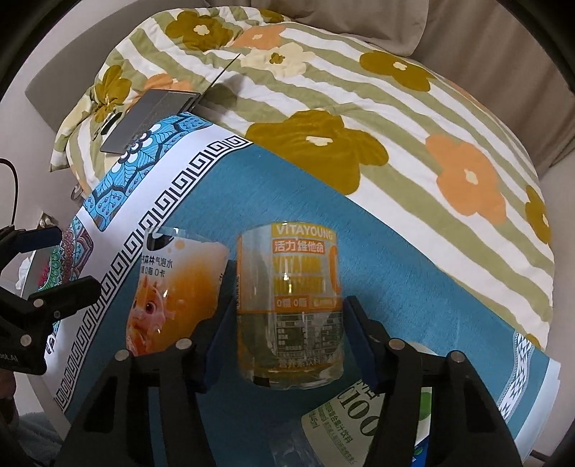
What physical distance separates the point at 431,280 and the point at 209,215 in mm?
194

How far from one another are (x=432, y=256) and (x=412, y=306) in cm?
26.0

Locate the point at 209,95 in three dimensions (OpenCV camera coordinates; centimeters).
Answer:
(-22.6, -42.9, 50.1)

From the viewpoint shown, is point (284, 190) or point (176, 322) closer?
point (176, 322)

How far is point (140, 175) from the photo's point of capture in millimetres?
186

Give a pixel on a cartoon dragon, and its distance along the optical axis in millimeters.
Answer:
[150,309], 93 millimeters

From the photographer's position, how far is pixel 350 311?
0.316 ft

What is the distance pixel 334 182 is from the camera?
1.276ft

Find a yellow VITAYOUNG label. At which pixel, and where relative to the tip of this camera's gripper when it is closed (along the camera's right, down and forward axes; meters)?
[289, 301], offset (-0.001, -0.012, -0.036)

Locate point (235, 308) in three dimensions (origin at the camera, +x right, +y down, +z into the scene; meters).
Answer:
(-0.027, 0.033, 0.107)

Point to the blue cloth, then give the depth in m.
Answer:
(287, 186), 0.181 m

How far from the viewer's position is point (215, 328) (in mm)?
85

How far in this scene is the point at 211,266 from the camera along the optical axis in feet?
0.381

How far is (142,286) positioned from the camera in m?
0.099

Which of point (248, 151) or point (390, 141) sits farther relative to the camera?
point (390, 141)

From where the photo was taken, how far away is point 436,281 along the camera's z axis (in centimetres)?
16.0

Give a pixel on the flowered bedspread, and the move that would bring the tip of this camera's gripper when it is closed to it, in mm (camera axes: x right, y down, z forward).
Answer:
(395, 108), offset (285, -399, 324)

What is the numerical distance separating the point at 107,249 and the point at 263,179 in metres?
0.168

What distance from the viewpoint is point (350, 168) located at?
15.73 inches

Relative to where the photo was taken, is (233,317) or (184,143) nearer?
(233,317)

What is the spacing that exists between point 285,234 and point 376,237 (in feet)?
0.332
